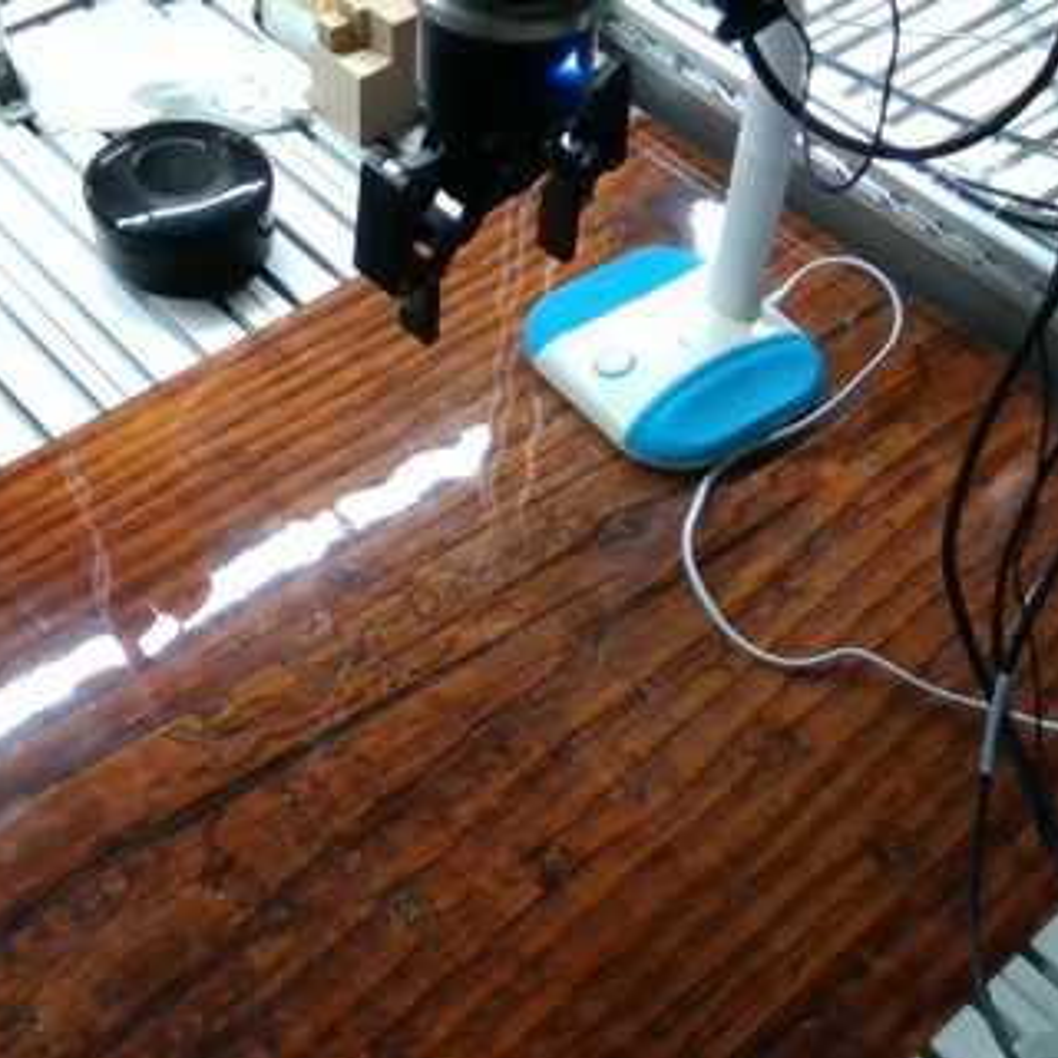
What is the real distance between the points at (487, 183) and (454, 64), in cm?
5.9
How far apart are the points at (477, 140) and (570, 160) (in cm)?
6.1
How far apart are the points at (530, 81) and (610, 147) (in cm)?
11.2
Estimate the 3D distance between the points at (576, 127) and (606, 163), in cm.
2.3
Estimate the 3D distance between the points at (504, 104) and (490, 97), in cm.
0.6
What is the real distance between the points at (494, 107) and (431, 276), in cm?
8.7
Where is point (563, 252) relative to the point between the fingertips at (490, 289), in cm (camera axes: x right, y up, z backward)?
3.6, 2.0, -1.2
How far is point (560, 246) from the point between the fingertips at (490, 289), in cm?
4.3
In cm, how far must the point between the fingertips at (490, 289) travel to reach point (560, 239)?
4.4
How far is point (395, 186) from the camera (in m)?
0.634
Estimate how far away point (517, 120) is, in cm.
62.6
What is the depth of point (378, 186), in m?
0.643
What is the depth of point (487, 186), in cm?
66.3
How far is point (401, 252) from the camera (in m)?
0.659
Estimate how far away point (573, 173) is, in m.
0.701
